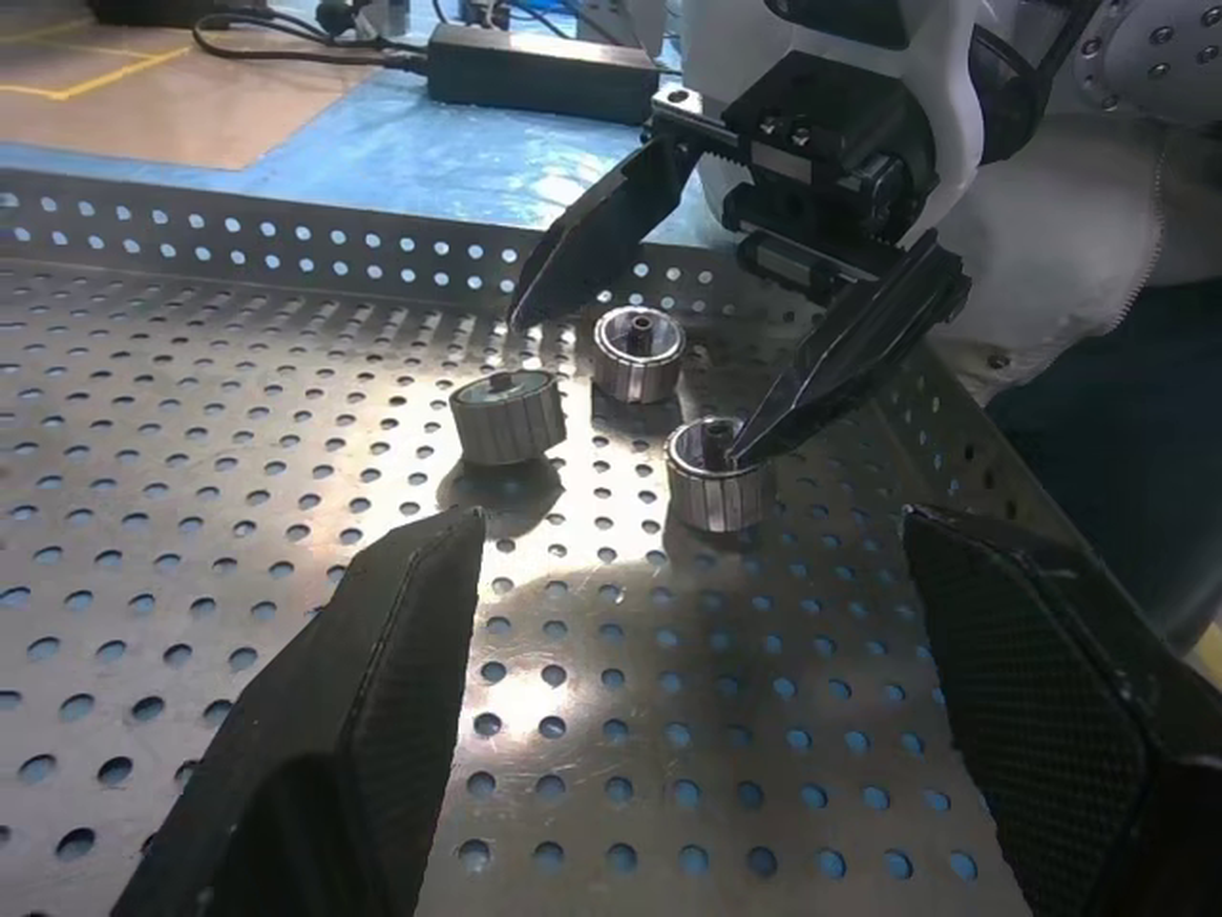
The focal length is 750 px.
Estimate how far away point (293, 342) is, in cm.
29.6
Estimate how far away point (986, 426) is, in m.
0.251
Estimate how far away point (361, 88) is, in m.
0.650
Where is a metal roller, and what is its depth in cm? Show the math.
Location: (506, 415)
Edges: (456, 430), (560, 404)
Size in the image = sqrt((560 - 456)^2 + (430 - 404)^2) = 107 px
Physical size: about 3.5 cm
Depth = focal length * physical size / size in the image = 750 * 3.5 / 107 = 24.5 cm
